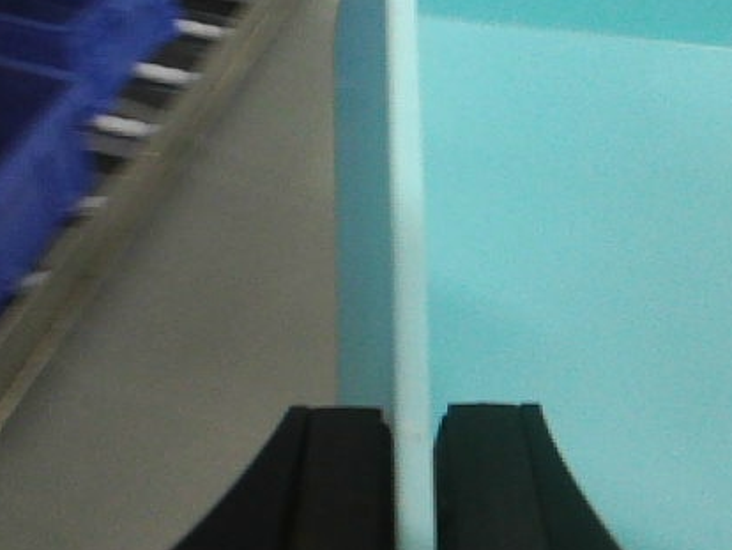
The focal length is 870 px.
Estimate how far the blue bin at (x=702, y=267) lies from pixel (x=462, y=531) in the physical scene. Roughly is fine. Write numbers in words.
One hundred fifty-seven millimetres
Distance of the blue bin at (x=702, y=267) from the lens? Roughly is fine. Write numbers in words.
Two hundred twenty-four millimetres
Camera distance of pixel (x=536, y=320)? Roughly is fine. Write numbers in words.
One hundred ninety-seven millimetres
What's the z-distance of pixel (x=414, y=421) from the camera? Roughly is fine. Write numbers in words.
One hundred five millimetres
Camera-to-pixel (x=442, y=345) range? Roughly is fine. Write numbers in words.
One hundred ninety-five millimetres
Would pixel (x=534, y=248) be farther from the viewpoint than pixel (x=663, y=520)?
Yes
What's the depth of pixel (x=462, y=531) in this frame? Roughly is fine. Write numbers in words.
Ninety millimetres
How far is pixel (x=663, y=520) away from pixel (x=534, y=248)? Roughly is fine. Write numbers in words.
Seventy millimetres
